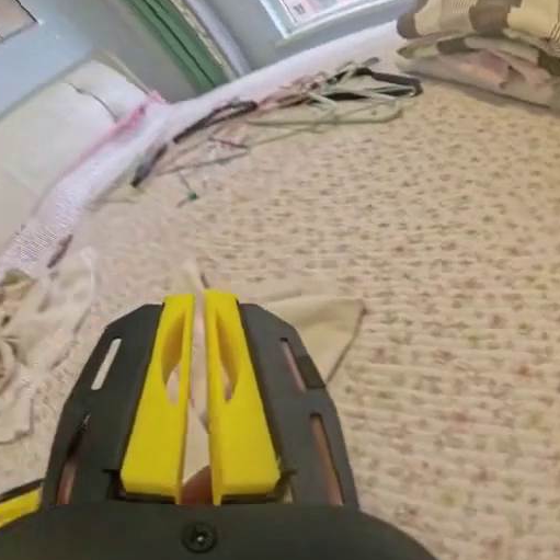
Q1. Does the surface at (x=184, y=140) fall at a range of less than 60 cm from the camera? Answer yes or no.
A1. No

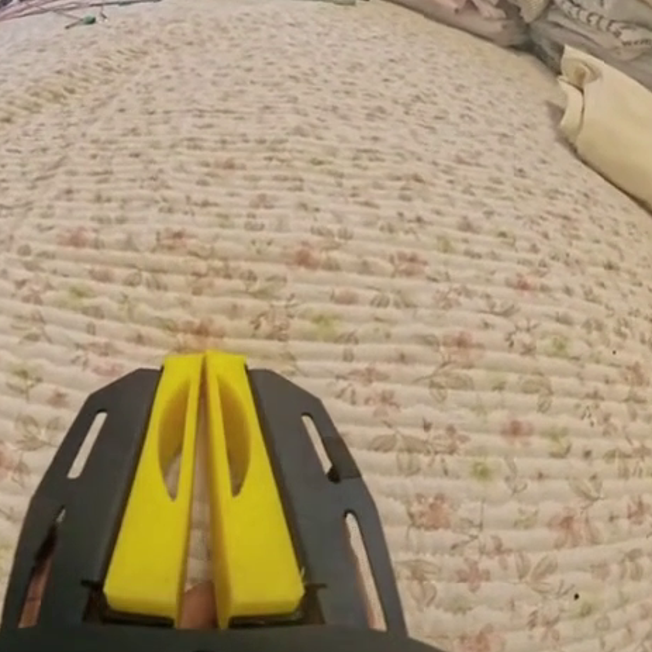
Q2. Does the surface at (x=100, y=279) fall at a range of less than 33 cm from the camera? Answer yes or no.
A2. Yes

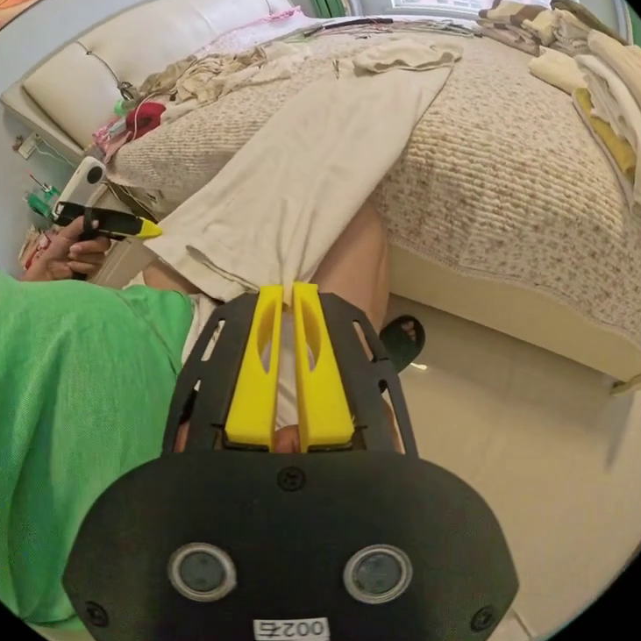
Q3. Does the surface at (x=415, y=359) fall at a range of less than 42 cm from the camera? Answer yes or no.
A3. No

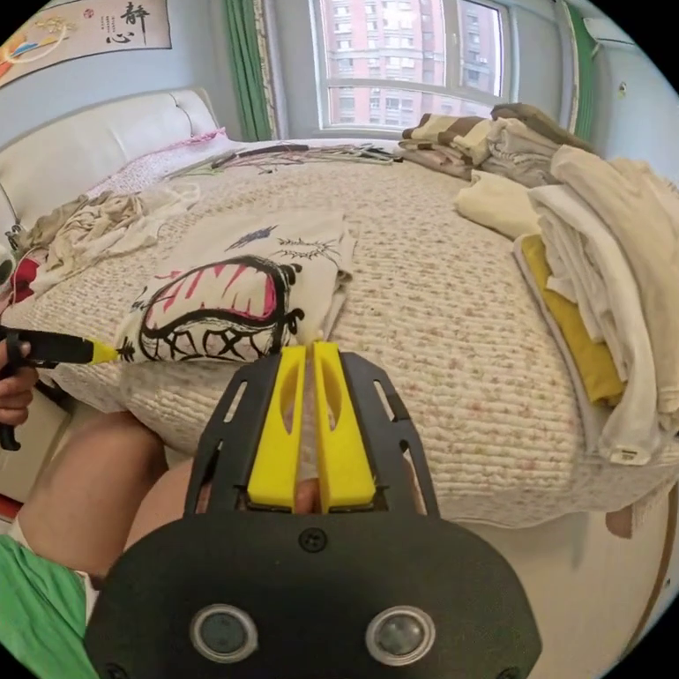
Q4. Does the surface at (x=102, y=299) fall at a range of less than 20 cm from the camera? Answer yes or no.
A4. No

